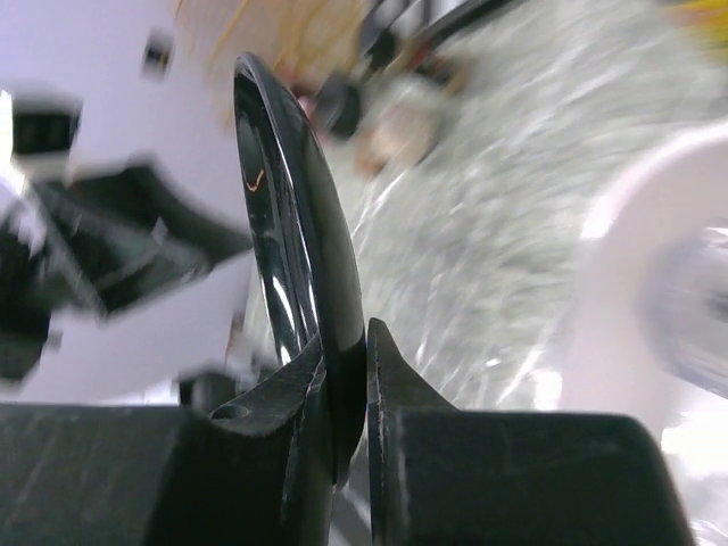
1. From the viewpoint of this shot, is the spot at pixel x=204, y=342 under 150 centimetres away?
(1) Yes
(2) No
1
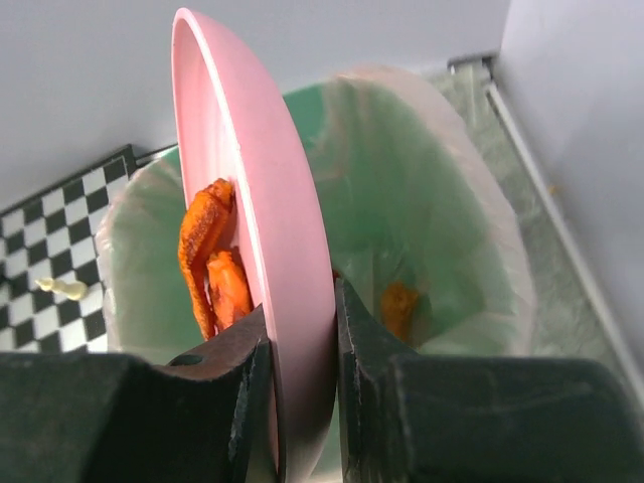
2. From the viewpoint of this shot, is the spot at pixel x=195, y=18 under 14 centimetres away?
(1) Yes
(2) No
1
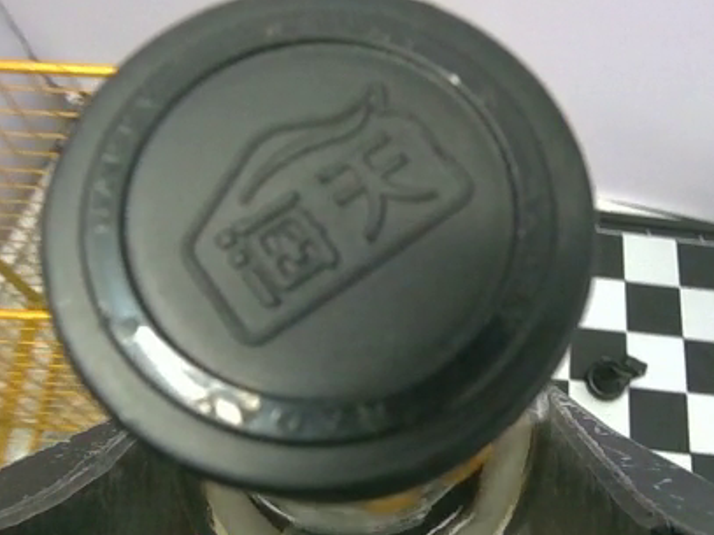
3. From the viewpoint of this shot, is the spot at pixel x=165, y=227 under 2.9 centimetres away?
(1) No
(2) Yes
1
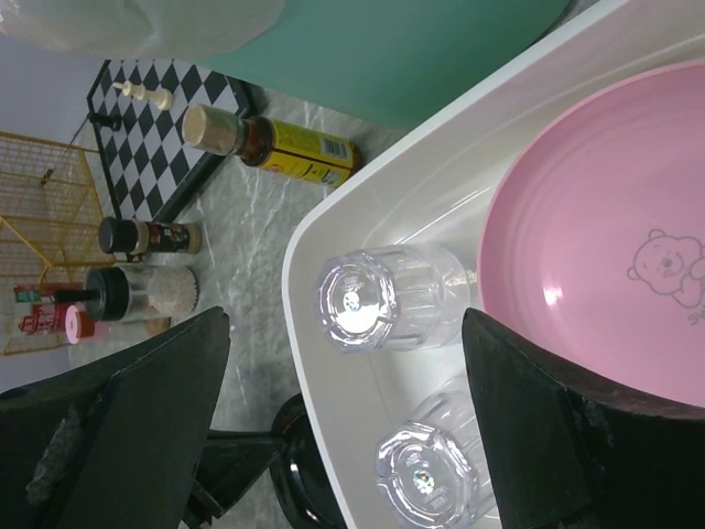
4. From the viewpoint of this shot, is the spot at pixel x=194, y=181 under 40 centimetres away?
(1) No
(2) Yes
1
